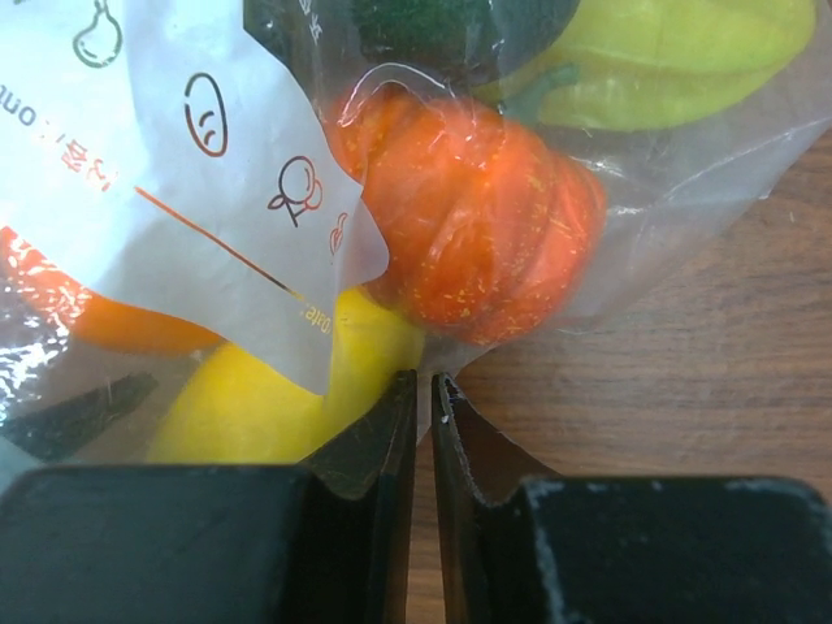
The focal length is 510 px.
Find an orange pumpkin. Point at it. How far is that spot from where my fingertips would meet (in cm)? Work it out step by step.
Where the fingertips would meet: at (421, 381), depth: about 14.9 cm
Orange pumpkin: at (489, 220), depth: about 11.2 cm
Ahead = object depth - fingertip depth = 11.2 - 14.9 = -3.7 cm
Right of the fingertips: about 1.5 cm
Down from the fingertips: about -4.0 cm
Straight-line distance = sqrt(ahead^2 + right^2 + down^2) = sqrt((-3.7)^2 + 1.5^2 + (-4.0)^2) = 5.7 cm
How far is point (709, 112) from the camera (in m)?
0.159
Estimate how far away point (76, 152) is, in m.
0.074
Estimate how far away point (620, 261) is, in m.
0.174
